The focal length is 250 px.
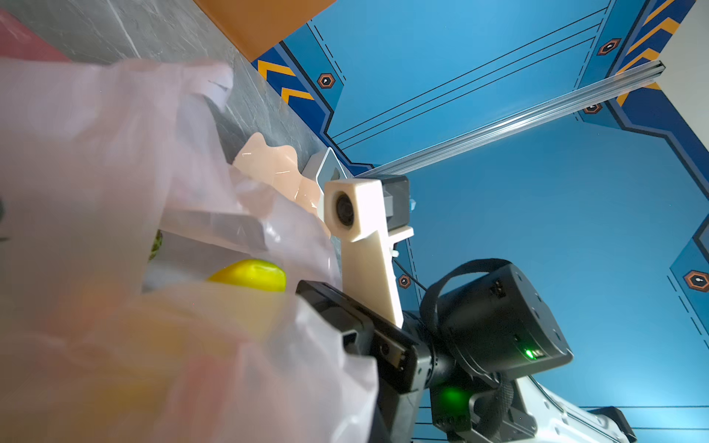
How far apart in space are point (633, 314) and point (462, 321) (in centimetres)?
75.2

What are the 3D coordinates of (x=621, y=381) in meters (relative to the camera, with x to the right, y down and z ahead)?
(0.630, 0.351, 0.568)

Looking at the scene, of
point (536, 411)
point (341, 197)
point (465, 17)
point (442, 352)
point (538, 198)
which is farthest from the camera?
point (538, 198)

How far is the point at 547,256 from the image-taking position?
0.704 m

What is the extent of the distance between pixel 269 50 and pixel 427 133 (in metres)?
0.551

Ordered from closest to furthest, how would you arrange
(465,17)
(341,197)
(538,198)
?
(341,197), (465,17), (538,198)

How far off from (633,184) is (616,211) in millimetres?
79

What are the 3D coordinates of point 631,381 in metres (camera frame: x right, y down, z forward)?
(0.646, 0.346, 0.561)

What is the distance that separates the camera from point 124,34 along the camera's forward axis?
1.023ft

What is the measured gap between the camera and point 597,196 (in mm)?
687

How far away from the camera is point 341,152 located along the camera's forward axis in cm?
91.1

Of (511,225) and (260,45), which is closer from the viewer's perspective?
(260,45)

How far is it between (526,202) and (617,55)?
0.405 meters

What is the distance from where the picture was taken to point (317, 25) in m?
0.528

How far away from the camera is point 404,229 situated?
15.1 cm

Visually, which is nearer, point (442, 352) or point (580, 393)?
point (442, 352)

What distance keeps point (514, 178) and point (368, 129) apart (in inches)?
19.54

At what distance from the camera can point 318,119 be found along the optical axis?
75.7 cm

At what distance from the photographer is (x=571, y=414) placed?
0.240 m

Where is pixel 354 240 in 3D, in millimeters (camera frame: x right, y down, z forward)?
(4, 12, 138)

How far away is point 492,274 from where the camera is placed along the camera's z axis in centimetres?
17.5

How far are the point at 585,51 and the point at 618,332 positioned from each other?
2.158 feet

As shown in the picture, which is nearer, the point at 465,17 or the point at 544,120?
the point at 465,17
